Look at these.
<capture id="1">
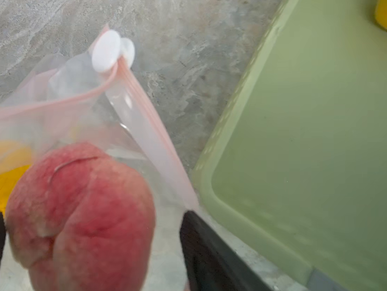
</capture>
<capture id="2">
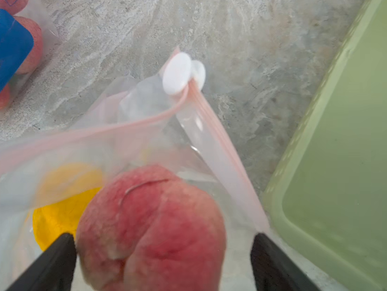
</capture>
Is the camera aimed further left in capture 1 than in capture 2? no
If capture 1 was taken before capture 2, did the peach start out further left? yes
